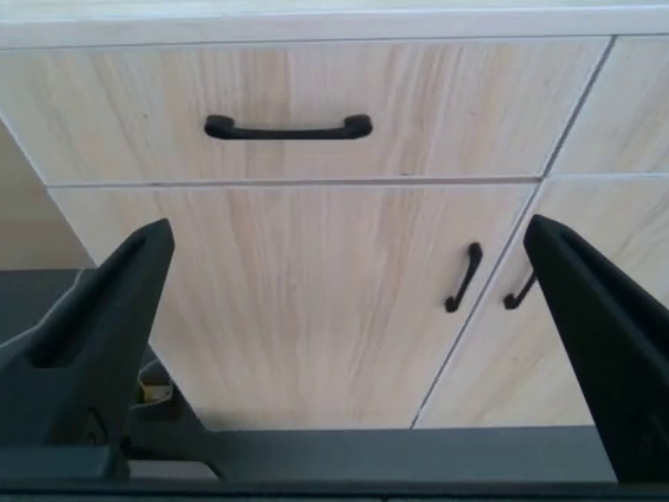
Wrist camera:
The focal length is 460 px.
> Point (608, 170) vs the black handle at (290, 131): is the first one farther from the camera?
yes
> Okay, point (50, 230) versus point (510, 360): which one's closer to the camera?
point (510, 360)
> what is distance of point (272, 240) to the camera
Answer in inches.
20.1 inches
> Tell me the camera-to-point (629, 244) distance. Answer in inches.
22.0 inches
